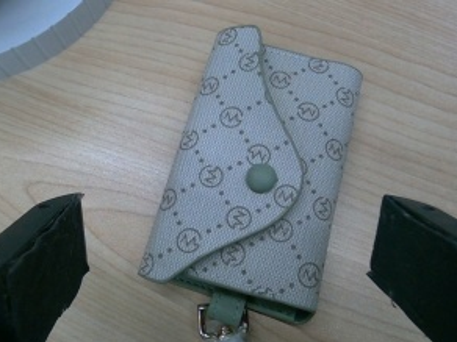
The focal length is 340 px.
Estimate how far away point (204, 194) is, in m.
0.12
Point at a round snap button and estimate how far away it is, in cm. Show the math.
Pixel: (262, 175)
Opposite edges: (246, 178), (277, 178)
Apparent size = 277 - 246 = 31 px
Physical size ≈ 1.1 cm
Depth = focal length × physical size / apparent size = 340 × 1.1 / 31 = 12.1 cm
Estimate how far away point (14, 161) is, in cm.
15.4
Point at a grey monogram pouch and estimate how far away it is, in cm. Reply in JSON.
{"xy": [241, 231], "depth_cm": 11.4}
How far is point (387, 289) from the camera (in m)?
0.09
